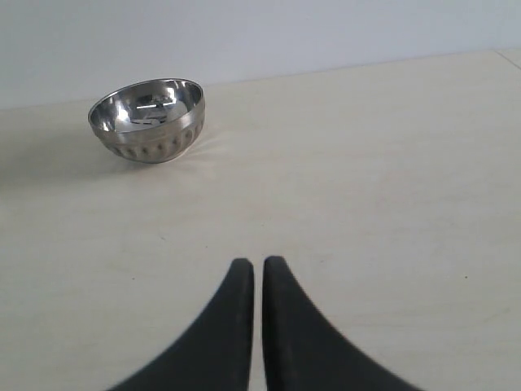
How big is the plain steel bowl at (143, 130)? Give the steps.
True size ≈ 12.0 cm
Edges: (97, 135), (204, 108)
Size in pixels = √((204 - 97)² + (135 - 108)²) = 110 px
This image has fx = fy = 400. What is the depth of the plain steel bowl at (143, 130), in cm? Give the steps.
Depth = focal length × true size / size in pixels = 400 × 12.0 / 110 = 43.6 cm
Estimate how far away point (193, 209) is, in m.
0.42
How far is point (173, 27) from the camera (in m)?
0.61
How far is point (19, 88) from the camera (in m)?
0.67
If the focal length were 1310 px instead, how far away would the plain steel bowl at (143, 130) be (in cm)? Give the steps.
Depth = focal length × true size / size in pixels = 1310 × 12.0 / 110 = 142.9 cm
